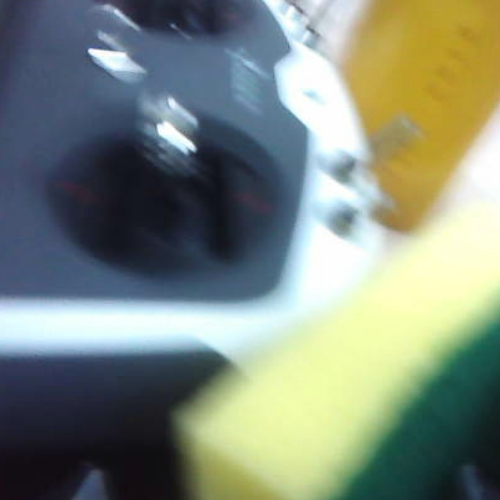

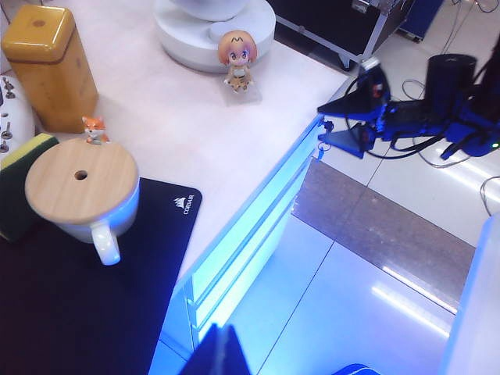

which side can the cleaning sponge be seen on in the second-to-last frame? right
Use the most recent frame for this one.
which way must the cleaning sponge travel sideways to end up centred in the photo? right
